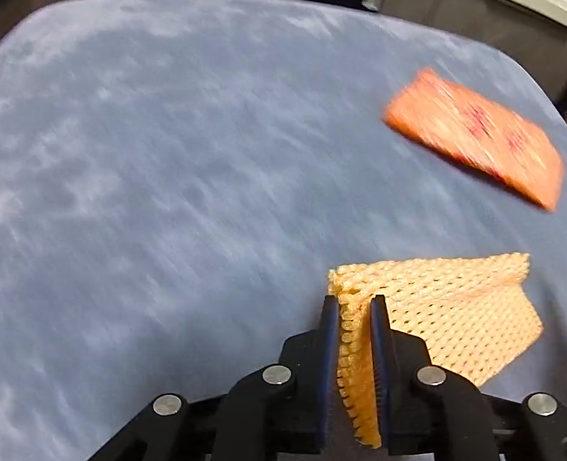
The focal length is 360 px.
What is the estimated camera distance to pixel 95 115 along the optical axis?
0.23m

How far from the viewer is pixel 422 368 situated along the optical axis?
78 millimetres

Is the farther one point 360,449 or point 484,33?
point 484,33

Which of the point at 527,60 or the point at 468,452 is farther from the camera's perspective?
the point at 527,60

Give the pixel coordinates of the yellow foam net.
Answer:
(434, 318)

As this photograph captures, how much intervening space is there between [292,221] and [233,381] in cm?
9.1

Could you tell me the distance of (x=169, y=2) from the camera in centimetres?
33.8

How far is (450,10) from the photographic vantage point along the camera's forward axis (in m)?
0.60

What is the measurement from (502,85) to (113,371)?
447 mm

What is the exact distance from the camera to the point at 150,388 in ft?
0.46

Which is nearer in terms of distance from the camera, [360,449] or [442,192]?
[360,449]

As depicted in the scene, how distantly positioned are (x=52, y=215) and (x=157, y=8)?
27.2 cm

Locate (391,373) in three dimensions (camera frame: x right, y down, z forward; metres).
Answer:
(0.025, 0.035, 0.079)

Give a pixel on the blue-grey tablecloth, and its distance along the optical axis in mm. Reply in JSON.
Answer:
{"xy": [131, 195], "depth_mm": 195}

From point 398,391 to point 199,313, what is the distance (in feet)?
0.36

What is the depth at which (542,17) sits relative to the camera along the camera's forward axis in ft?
1.88

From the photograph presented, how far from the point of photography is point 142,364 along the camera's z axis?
147mm

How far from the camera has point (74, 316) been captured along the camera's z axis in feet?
0.50

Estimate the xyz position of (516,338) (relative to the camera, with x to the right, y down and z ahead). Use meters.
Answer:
(0.119, 0.060, 0.154)
